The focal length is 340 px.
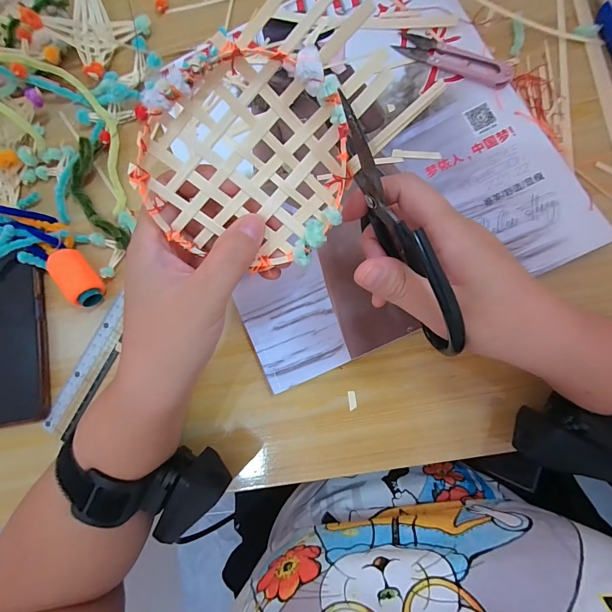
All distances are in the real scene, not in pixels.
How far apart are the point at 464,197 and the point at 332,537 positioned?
27.5 cm

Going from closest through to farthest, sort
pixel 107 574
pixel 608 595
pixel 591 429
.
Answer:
pixel 608 595 → pixel 591 429 → pixel 107 574

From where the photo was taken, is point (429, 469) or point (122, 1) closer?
point (429, 469)

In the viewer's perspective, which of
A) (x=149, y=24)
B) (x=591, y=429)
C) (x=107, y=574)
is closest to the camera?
(x=591, y=429)

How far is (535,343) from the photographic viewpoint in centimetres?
17.7

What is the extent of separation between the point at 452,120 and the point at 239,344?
0.26 metres

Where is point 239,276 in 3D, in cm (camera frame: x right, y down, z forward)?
(-3.6, -1.6, 18.1)

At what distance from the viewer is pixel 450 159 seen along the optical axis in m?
0.28

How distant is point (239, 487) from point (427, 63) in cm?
39.3

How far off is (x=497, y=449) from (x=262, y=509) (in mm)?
353

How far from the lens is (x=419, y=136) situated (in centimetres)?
28.7

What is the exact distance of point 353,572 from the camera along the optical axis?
196mm

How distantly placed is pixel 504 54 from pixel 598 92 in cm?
8.2

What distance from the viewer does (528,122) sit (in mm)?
276

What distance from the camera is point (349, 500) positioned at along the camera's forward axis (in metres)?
0.30

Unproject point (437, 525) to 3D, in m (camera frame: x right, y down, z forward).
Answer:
(0.085, 0.142, 0.218)

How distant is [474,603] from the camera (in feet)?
0.55

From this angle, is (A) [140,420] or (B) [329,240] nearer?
(A) [140,420]

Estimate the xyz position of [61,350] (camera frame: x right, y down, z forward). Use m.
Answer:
(-0.227, 0.041, 0.313)

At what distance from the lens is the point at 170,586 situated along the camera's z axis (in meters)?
0.58

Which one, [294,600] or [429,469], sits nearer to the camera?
[294,600]

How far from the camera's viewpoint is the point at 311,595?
188 mm

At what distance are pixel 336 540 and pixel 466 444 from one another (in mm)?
121
